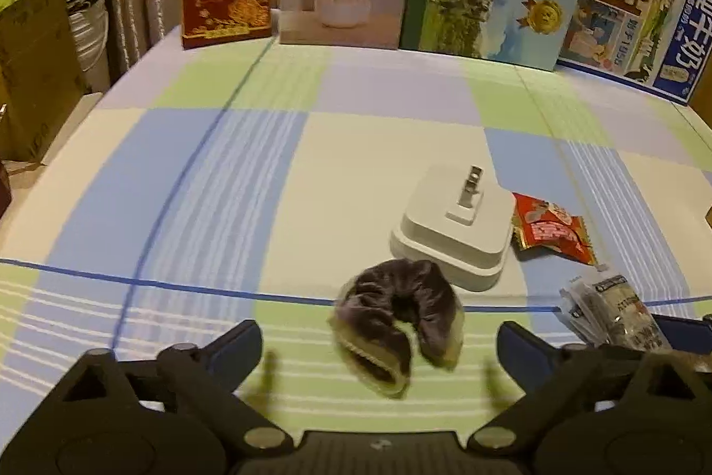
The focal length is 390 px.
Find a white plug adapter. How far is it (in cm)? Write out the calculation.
Location: (457, 233)
Edge pixels: (409, 198), (509, 247)
Span in the image = sqrt((509 - 409)^2 + (247 - 198)^2) = 111 px
Real span: about 5.8 cm
Distance from the camera = focal length * real span / span in the image = 390 * 5.8 / 111 = 20.4 cm
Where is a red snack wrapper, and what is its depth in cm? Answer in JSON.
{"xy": [549, 228], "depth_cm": 21.8}
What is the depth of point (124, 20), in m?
1.02
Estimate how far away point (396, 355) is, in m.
0.15
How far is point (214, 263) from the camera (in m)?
0.20
